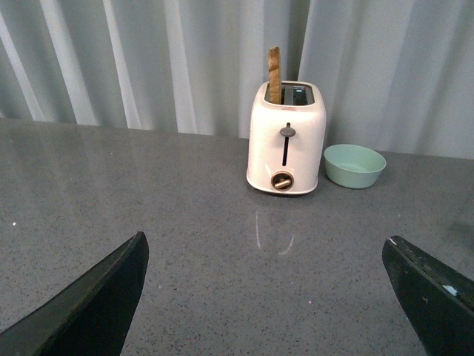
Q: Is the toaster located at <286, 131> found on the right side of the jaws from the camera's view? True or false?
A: true
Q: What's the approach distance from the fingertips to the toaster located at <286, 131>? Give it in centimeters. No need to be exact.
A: 35 centimeters
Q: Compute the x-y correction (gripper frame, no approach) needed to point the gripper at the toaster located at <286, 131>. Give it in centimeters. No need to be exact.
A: right by 7 centimeters; down by 9 centimeters
